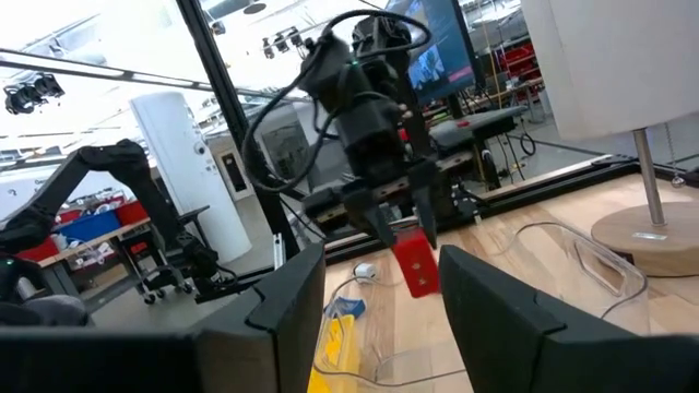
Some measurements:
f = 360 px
In this image, the depth of the surface at (483,193) is roughly 0.86 meters.
The 3D distance between the surface at (190,83) and the surface at (483,193) comes to 4.52 meters.
Measured from the camera, the surface at (161,145) sits behind the surface at (395,340) by 3.73 meters.
A straight line from the surface at (395,340) to the surface at (182,58) would be 4.67 meters long.
The distance between the lens and the surface at (285,157) is 4.84 meters.
Measured from the camera, the surface at (182,58) is 4.21 meters away.
The surface at (389,300) lies at roughly 0.56 meters from the camera.
In the real scene, the surface at (389,300) and the surface at (161,145) are separated by 4.36 meters, point to point.
